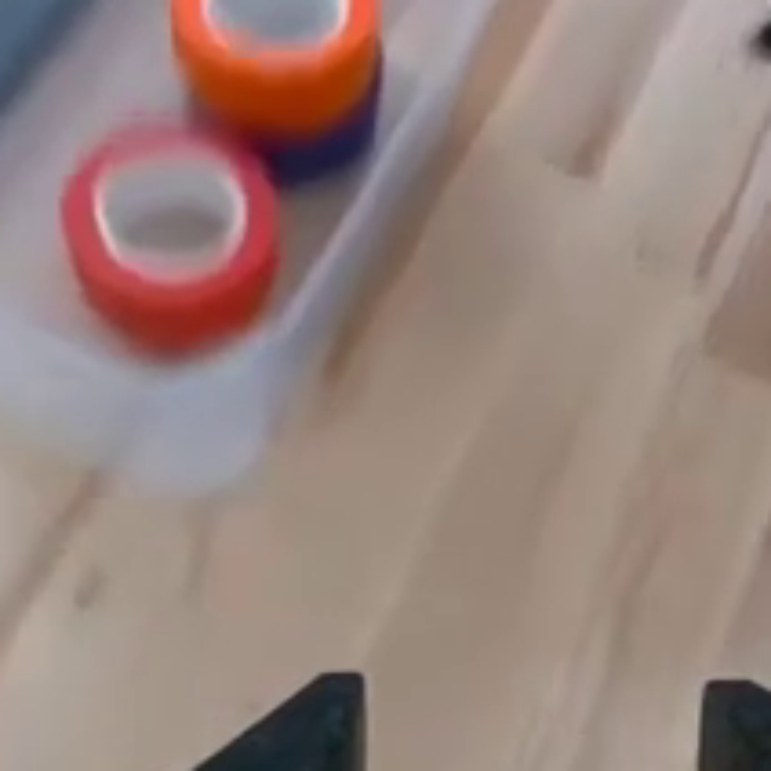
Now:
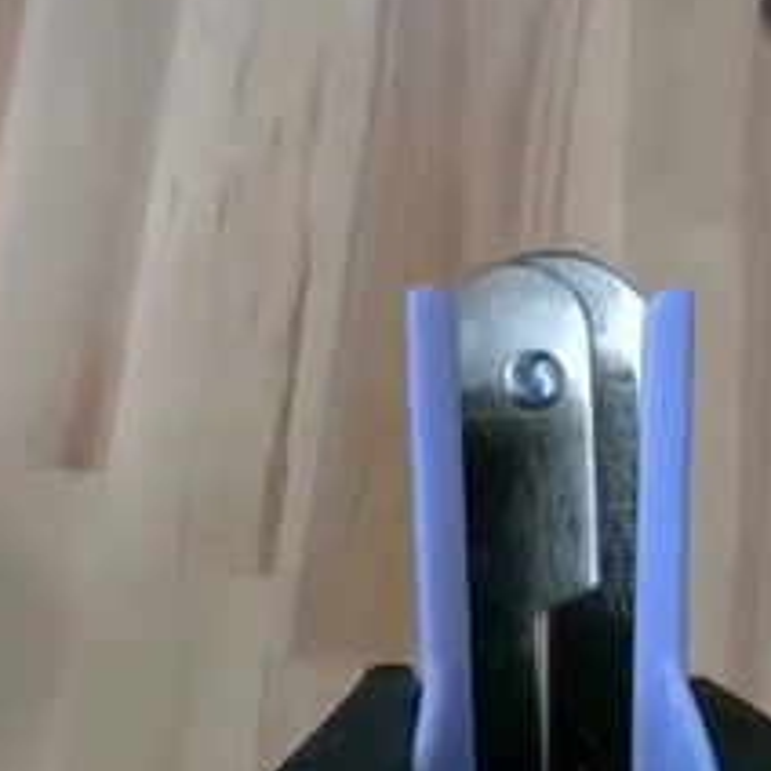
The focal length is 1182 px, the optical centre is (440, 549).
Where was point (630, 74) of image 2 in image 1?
out of view
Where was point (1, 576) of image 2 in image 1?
[504, 221]
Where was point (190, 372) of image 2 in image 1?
[675, 143]
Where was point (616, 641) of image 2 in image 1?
moved
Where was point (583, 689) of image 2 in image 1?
moved
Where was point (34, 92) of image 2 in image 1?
out of view
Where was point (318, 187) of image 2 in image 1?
out of view
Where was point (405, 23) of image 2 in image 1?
out of view
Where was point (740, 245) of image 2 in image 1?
out of view
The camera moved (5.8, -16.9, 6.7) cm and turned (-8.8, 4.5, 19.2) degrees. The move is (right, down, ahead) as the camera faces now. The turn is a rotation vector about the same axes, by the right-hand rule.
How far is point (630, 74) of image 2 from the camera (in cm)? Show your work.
In image 1: out of view, so can't triangulate
Depth ≈ 36.1 cm
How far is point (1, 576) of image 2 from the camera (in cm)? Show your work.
In image 1: (504, 221)
Lens distortion: small
With the camera's turn undone = (504, 221) rotated by (8.8, -4.5, -19.2) degrees = (264, 30)
Parallax in y = 30 − 576 = -546 px
Pixels from centre = 30 − 549 = -519 px
Depth = (focal length × move down − pixels from centre × move ahead) / parallax = (1182 × (-16.9) − (-519) × 6.7) / (-546) = (-19975.8 − (-3477.3)) / (-546) = -16498.5 / (-546) = 30.2 cm
